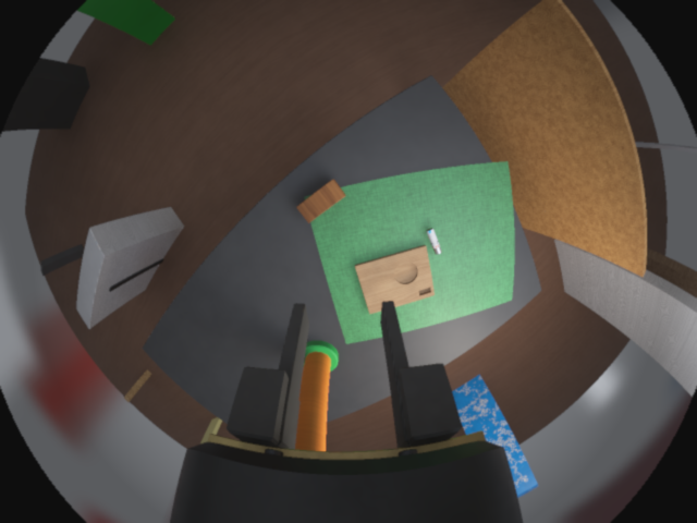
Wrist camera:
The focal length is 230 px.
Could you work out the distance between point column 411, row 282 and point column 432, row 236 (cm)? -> approximately 10 cm
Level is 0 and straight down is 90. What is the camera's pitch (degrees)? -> approximately 72°
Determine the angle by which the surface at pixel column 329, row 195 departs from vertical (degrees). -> approximately 90°
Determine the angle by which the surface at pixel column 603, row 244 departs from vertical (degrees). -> approximately 0°
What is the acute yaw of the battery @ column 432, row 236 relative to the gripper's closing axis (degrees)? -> approximately 65°
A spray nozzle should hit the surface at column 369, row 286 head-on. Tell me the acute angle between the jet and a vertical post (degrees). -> approximately 0°
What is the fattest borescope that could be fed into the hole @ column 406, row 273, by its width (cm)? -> approximately 5 cm
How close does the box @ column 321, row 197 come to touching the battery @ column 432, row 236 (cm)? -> approximately 16 cm
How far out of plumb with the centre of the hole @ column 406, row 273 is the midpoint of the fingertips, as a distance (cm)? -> approximately 15 cm
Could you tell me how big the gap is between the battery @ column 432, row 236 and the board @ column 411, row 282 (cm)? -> approximately 1 cm
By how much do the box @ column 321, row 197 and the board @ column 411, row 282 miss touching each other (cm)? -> approximately 11 cm
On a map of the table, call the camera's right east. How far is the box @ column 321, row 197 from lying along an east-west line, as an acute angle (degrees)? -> approximately 36°
